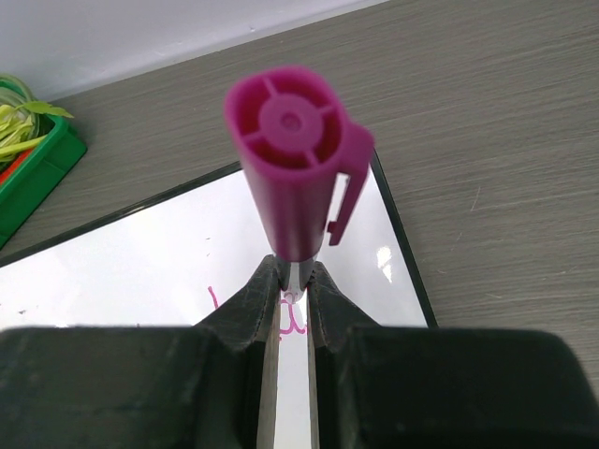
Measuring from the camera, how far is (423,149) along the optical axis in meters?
0.393

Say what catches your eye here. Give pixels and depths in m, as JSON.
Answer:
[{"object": "magenta marker", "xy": [295, 168], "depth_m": 0.058}]

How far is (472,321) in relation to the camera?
31.8cm

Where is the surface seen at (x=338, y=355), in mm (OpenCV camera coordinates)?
(4, 16, 44)

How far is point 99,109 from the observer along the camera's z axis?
583 mm

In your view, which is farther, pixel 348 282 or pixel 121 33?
pixel 121 33

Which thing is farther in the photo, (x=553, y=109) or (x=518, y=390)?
(x=553, y=109)

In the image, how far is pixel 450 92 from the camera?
1.345 feet

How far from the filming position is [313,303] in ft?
0.319

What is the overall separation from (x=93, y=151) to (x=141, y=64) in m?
0.172

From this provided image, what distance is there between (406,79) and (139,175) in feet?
1.210

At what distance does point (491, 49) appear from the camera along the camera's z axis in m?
0.416

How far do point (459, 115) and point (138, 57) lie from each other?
1.677ft

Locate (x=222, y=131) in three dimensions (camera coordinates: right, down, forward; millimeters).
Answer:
(-105, -123, 487)

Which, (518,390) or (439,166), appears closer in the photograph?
(518,390)

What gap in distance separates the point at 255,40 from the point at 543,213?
440 mm

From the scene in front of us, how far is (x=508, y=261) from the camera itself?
0.327m

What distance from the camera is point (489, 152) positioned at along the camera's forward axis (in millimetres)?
370
